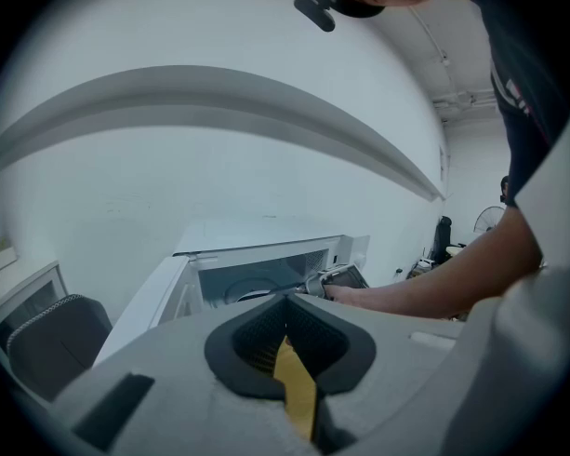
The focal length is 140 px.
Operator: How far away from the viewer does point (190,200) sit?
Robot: It's 46.2 centimetres away.
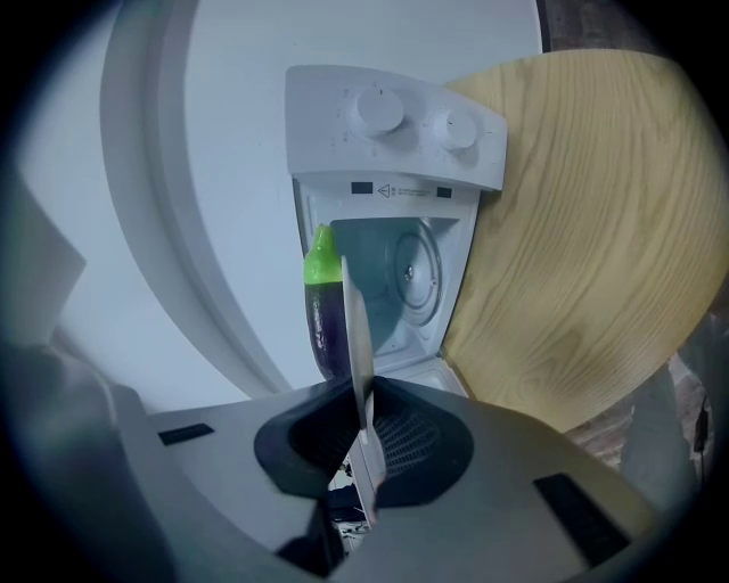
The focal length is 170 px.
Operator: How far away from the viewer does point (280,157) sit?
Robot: It's 34.7 centimetres away.
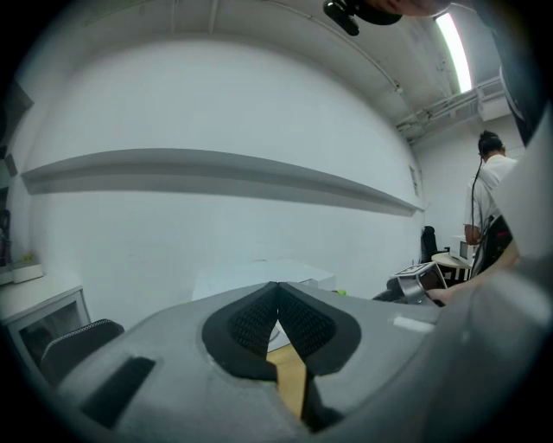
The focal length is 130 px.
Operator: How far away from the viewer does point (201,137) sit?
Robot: It's 46.2 centimetres away.
